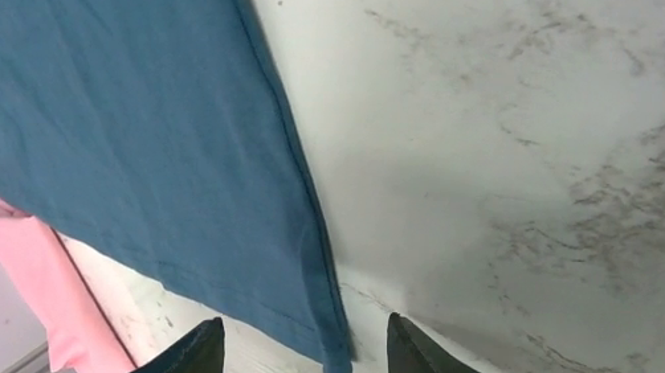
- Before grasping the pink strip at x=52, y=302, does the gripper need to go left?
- yes
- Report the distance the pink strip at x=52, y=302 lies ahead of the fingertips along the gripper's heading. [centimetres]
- 19.0 centimetres
